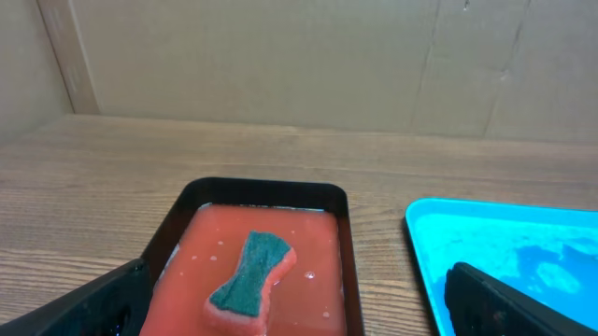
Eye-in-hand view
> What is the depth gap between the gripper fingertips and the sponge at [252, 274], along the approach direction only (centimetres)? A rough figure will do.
12
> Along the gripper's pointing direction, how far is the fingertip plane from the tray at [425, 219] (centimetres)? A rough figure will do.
24
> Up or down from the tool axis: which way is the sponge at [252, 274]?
down
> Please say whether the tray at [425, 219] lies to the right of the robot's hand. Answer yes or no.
yes
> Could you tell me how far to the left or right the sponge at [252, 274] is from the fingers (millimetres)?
left: 40
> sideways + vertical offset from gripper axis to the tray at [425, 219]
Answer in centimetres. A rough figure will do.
right: 15, down: 15
